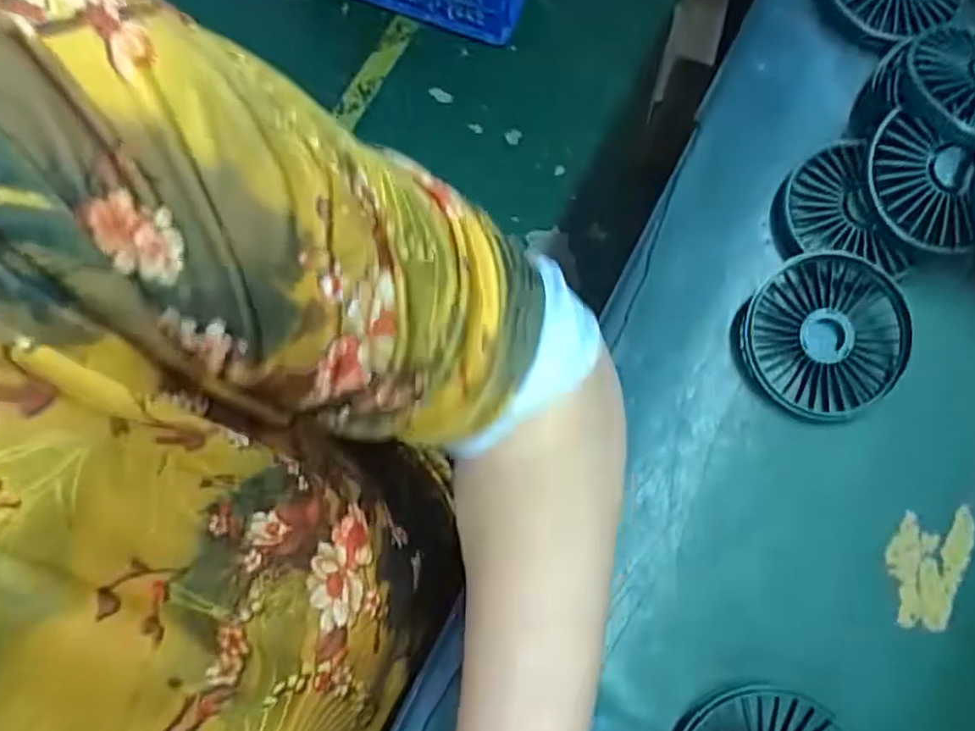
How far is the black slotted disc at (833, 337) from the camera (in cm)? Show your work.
Opposite edges: (733, 337), (912, 337)
Actual size ≈ 9.7 cm
Size in the image = 912 − 733 = 179 px
Focal length ≈ 640 px
Distance = focal length × actual size ÷ size in the image = 640 × 9.7 ÷ 179 = 34.7 cm
